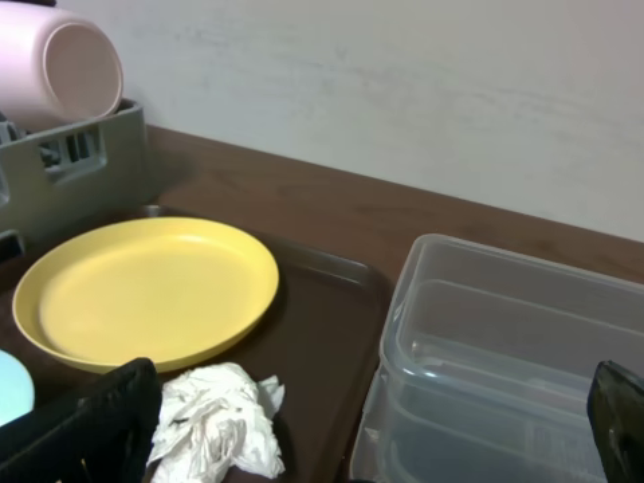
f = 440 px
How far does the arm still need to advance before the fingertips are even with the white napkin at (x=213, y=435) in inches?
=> 3.6
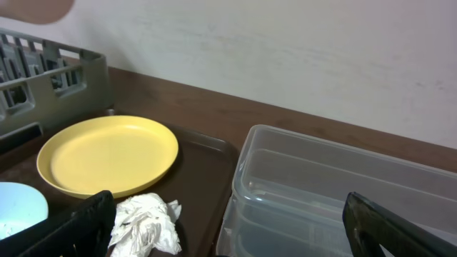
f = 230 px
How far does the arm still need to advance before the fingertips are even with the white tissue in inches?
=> 3.6
